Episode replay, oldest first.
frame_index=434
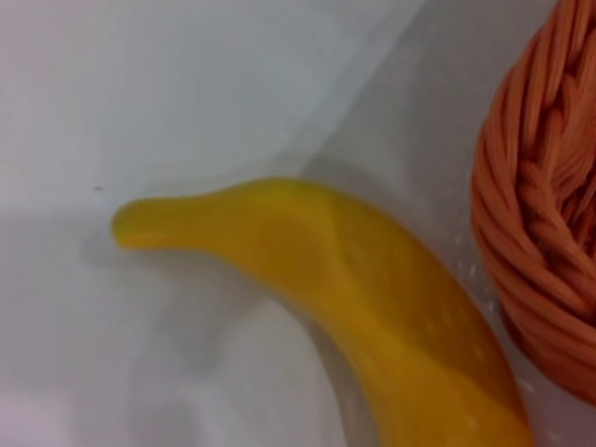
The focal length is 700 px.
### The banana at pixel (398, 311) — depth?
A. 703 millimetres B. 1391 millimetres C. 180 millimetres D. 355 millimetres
C.

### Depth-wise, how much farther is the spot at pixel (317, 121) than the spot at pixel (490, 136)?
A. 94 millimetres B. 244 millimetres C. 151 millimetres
A.

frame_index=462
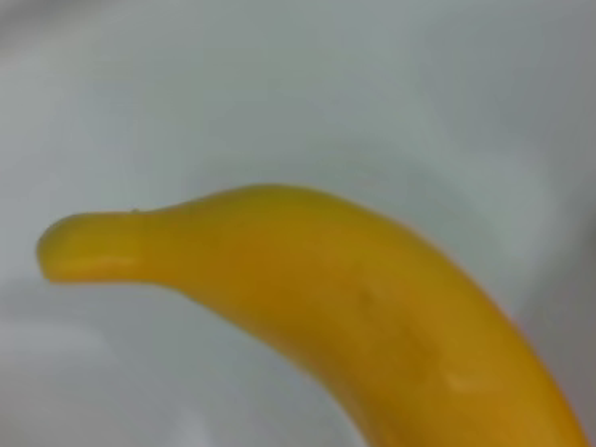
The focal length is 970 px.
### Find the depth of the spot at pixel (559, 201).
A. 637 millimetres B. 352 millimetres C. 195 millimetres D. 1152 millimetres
B.

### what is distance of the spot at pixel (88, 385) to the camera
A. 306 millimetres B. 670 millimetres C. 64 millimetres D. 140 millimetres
A.

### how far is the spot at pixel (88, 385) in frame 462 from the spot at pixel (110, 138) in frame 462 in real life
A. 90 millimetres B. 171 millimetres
A.

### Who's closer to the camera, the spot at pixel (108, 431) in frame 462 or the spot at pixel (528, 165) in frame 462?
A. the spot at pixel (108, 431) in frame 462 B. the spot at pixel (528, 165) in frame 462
A.

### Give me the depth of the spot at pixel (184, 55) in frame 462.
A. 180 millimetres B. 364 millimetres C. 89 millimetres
B.

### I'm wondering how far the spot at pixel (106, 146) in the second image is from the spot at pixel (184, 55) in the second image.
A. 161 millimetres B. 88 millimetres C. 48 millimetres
C.

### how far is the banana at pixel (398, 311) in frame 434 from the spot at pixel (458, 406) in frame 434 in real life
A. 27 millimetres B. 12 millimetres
A.

